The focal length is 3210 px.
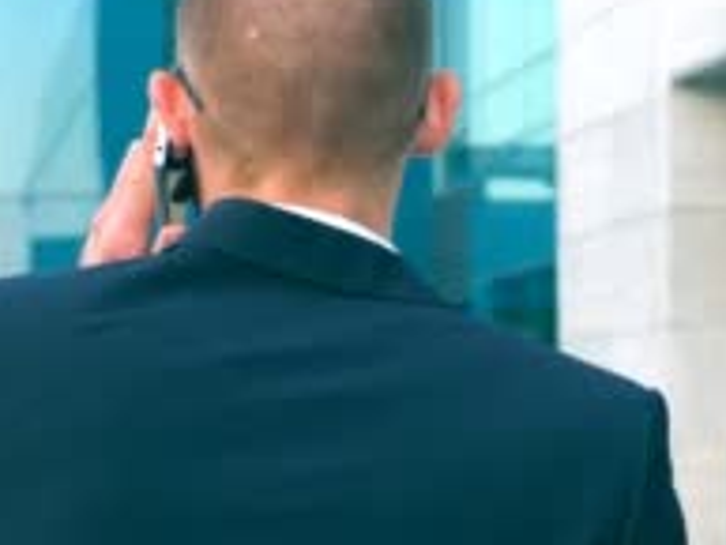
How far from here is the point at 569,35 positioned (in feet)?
62.3

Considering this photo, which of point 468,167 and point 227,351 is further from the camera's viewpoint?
point 468,167

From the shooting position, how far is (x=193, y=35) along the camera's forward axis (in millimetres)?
2411

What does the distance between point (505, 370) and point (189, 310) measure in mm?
234

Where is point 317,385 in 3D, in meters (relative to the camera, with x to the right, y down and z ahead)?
(-0.03, 0.08, 2.27)

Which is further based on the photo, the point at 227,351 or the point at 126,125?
the point at 126,125

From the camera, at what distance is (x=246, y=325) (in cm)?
231

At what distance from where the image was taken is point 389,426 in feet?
7.42

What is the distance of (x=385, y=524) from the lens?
2242mm

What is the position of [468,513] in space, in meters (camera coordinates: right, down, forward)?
(0.07, 0.17, 2.25)

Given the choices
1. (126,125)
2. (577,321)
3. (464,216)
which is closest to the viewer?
(577,321)

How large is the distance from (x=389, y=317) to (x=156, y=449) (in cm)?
19

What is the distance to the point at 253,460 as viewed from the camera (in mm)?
2256

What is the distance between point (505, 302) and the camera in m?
24.5

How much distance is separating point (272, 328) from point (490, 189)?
2276 cm

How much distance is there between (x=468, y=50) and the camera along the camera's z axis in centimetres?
2657

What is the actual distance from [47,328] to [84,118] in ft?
97.2

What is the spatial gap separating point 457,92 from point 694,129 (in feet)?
47.4

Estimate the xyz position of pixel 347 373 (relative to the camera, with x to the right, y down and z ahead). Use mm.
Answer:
(-11, 72, 2277)

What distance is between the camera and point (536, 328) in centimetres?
2440

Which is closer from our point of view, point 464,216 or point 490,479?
point 490,479

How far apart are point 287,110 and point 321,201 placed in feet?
0.23

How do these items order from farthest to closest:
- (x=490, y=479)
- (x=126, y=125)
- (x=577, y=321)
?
(x=126, y=125) → (x=577, y=321) → (x=490, y=479)
